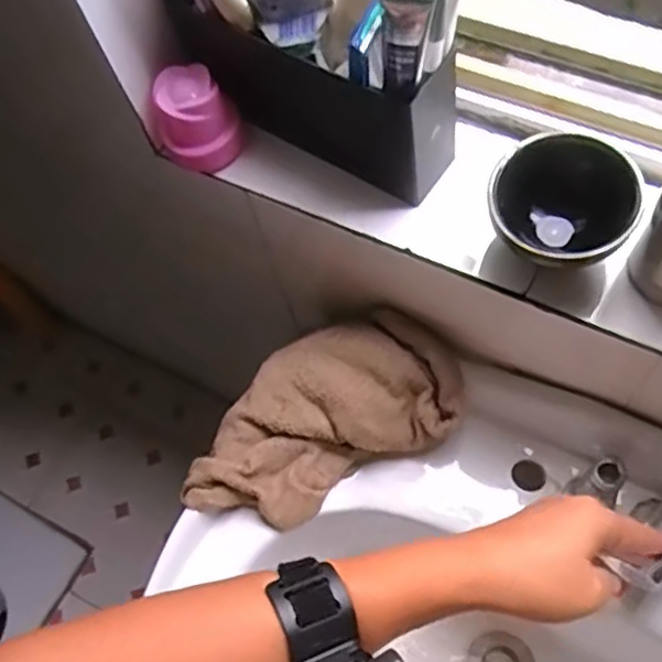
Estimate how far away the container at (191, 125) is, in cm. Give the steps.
Endpoints: (196, 62), (196, 172)
Real size ≈ 7.6 cm
Apparent size = 172 − 62 = 110 px
Focal length ≈ 710 px
Distance = focal length × real size / apparent size = 710 × 7.6 / 110 = 49.1 cm
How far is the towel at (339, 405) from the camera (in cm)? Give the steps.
Endpoints: (182, 504), (450, 348)
Real size ≈ 24.5 cm
Apparent size = √((450 − 182)² + (504 − 348)²) = 310 px
Distance = focal length × real size / apparent size = 710 × 24.5 / 310 = 56.1 cm
